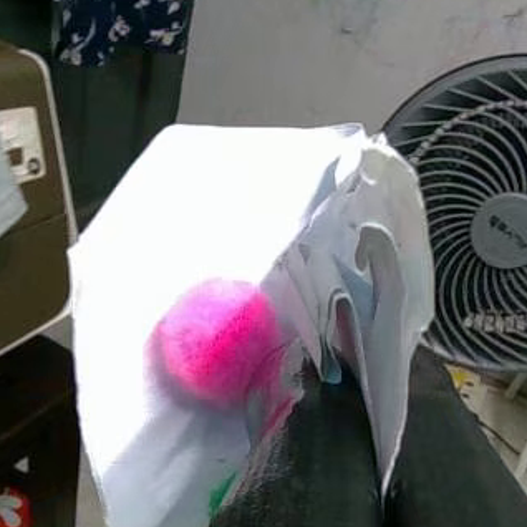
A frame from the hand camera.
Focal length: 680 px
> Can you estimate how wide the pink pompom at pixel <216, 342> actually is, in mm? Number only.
22
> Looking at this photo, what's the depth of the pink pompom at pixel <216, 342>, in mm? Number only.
112
